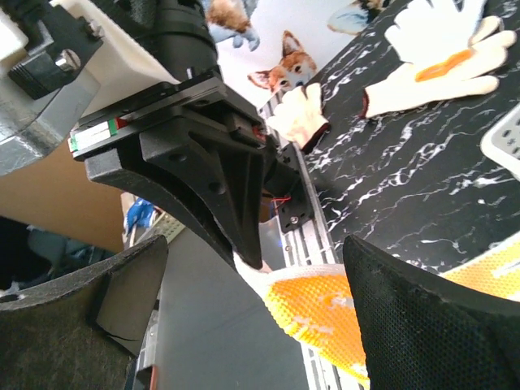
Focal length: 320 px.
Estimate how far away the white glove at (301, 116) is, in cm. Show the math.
Real size ≈ 12.3 cm
Endpoints: (285, 138), (320, 92)
Size in pixels = √((320 − 285)² + (138 − 92)²) = 58 px
Distance = focal length × real size ÷ size in pixels = 320 × 12.3 ÷ 58 = 67.9 cm
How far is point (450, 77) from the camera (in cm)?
45.3
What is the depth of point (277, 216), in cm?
61.4
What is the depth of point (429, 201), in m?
0.408
